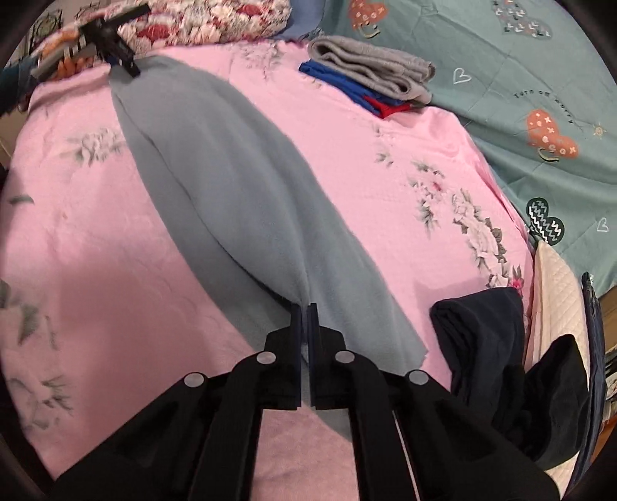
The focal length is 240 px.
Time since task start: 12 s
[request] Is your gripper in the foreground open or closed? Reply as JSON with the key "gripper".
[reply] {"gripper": "closed"}
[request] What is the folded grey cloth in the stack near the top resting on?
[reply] Blue and red folded cloth
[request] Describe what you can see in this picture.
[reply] A black gripper reaches over a long grey garment laid out on a pink floral bedsheet, with another gripper at the far end, folded clothes nearby and a green heart-patterned fabric behind.
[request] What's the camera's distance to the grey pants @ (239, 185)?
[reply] 0.180 meters
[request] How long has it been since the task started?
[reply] It has been 12 seconds since the task started.
